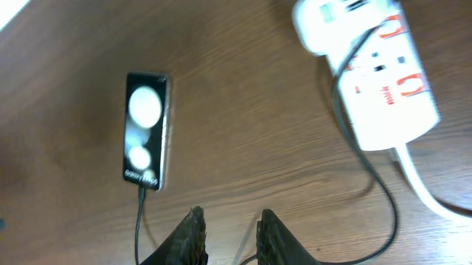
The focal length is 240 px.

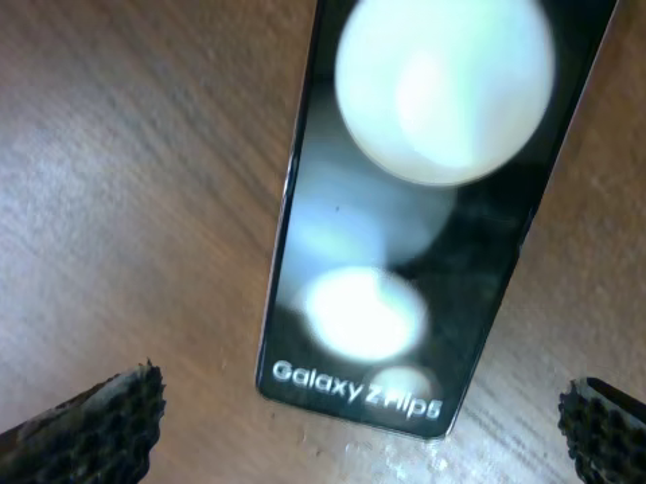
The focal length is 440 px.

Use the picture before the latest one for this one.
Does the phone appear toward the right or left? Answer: left
